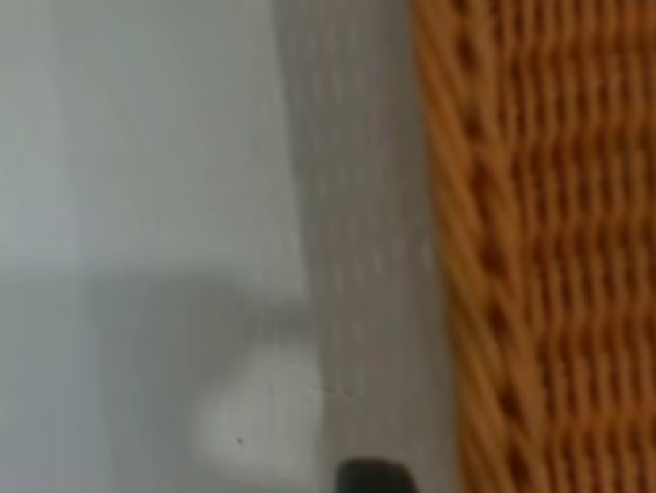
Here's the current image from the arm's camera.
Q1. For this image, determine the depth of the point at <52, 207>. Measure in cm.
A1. 31.9 cm

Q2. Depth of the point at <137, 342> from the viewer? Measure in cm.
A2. 31.8 cm

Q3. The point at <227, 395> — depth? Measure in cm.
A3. 32.0 cm

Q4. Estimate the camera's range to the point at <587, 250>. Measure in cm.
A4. 31.5 cm

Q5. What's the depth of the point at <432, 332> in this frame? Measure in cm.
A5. 33.2 cm

